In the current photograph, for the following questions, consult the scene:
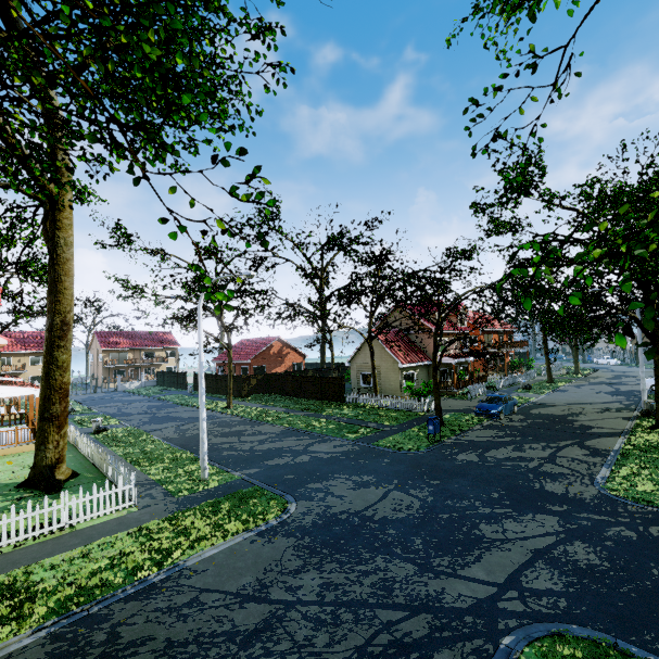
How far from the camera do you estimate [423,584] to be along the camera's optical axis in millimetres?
7772

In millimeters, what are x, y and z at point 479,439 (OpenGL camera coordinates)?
(8224, -6056, -19061)

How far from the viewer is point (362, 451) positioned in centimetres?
1778

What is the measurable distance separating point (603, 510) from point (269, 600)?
10.3m

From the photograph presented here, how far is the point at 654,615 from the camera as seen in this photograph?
6685 millimetres

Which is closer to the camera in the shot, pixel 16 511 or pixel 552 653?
pixel 552 653

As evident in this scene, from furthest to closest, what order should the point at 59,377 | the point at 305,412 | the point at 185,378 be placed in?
the point at 185,378, the point at 305,412, the point at 59,377

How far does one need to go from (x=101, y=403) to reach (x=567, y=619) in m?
45.4

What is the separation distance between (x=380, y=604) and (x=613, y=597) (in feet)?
15.8

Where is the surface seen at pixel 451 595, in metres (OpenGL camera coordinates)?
(2.61, -5.72, -7.41)

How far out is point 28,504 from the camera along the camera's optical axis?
1025cm

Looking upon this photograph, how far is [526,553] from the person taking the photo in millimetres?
8767

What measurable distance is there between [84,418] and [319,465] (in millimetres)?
24274

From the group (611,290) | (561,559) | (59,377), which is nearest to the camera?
(611,290)

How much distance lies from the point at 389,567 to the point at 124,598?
6.11m

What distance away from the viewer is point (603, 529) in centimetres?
971

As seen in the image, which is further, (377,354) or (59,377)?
(377,354)

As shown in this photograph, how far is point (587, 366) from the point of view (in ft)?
199

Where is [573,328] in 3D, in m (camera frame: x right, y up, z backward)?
(13.66, 0.02, -19.51)

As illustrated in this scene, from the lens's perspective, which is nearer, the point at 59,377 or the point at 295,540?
the point at 295,540

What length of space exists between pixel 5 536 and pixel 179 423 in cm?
1677

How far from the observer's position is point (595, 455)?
15739 mm

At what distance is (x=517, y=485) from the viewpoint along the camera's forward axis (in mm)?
12807
